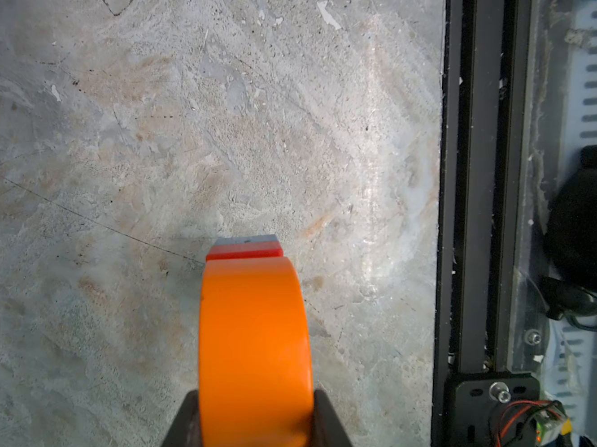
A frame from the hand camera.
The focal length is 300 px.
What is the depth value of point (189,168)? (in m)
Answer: 0.220 m
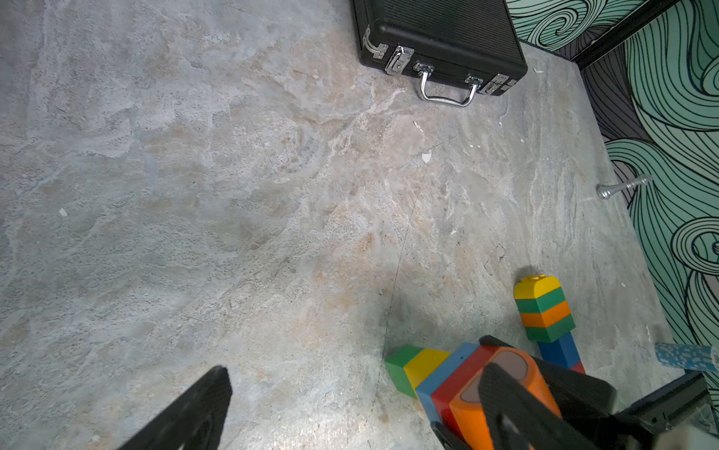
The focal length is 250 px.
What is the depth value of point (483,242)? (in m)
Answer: 0.384 m
